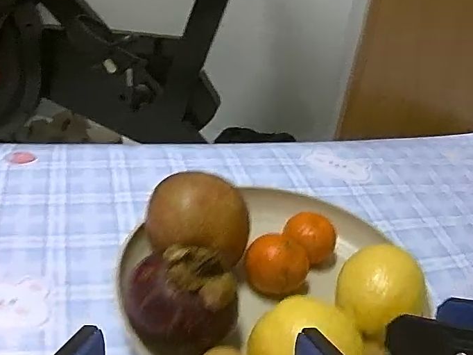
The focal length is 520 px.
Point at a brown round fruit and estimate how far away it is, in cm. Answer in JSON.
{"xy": [197, 210], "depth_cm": 28.8}
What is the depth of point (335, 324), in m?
0.238
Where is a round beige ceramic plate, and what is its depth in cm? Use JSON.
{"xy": [353, 224], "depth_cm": 35.5}
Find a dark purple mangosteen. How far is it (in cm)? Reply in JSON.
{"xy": [178, 308], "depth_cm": 24.6}
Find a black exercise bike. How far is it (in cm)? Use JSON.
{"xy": [96, 37], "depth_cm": 78.0}
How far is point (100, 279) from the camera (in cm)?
31.9
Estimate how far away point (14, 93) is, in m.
1.092
